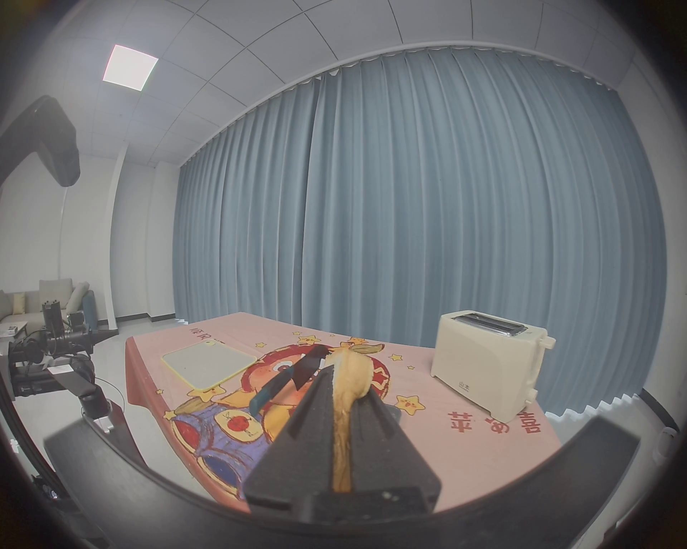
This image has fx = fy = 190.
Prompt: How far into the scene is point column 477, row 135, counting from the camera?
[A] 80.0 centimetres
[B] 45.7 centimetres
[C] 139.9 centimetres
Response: A

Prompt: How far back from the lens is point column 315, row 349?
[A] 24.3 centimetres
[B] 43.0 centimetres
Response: B

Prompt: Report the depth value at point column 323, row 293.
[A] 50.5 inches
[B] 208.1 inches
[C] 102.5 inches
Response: A

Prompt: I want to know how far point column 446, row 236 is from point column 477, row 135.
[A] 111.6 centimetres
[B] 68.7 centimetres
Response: B

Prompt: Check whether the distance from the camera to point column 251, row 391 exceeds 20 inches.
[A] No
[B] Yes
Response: A

